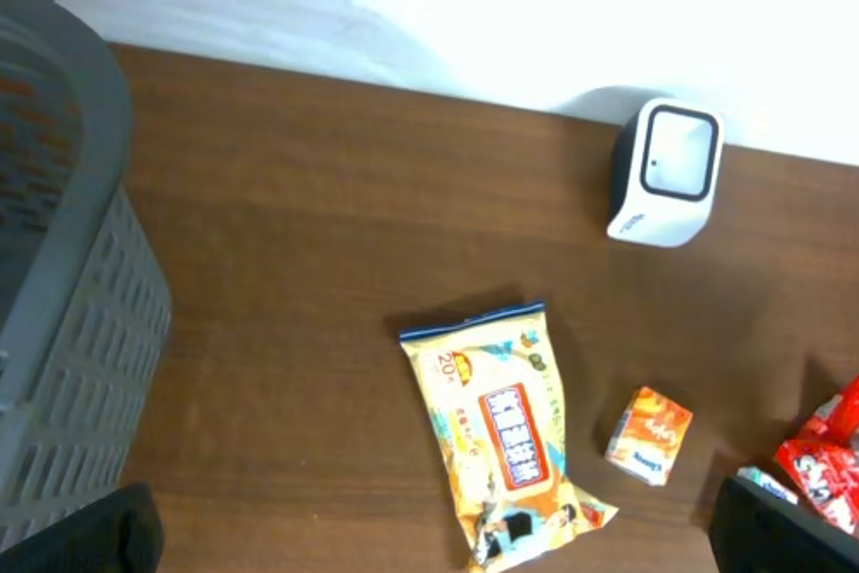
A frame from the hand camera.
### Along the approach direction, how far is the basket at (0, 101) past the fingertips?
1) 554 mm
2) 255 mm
2) 255 mm

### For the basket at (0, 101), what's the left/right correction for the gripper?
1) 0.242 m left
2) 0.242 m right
1) 0.242 m left

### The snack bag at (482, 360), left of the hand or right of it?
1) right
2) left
1) right

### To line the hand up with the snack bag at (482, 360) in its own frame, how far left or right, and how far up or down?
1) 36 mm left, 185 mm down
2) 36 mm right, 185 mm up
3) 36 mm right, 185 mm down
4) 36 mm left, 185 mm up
3) 36 mm right, 185 mm down

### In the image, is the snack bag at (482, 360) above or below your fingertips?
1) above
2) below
1) above

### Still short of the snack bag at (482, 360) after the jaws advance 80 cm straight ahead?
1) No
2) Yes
1) No

